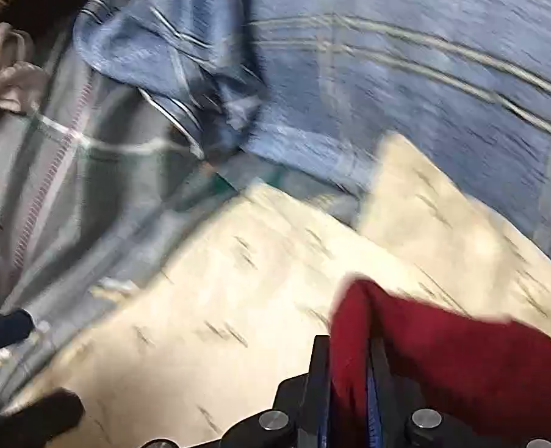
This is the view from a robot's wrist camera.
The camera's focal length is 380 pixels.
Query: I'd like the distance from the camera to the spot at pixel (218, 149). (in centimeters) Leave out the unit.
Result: 32.6
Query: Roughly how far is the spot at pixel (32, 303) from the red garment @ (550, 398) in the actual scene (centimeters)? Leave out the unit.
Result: 33.7
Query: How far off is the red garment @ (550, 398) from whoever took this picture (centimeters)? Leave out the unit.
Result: 10.0
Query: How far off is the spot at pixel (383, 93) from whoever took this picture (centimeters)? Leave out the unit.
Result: 18.3
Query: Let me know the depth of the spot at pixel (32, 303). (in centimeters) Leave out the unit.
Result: 25.4
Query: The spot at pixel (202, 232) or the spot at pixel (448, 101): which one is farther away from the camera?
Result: spot at pixel (202, 232)
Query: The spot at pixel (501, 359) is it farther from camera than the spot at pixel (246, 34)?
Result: No.
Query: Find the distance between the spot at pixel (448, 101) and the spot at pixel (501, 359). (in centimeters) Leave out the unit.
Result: 11.7
